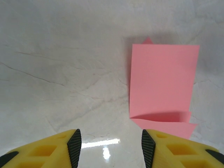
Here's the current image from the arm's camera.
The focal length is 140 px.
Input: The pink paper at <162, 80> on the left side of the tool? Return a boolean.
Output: False
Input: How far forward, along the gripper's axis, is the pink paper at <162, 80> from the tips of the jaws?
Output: About 12.0cm.
